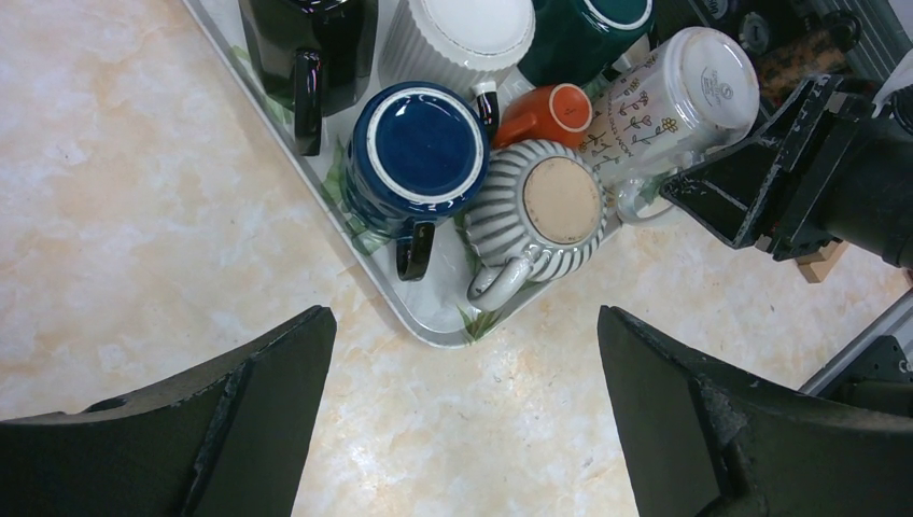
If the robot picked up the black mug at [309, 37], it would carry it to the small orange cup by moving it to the right in the frame.
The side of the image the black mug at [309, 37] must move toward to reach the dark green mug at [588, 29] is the right.
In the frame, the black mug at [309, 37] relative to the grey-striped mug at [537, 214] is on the left.
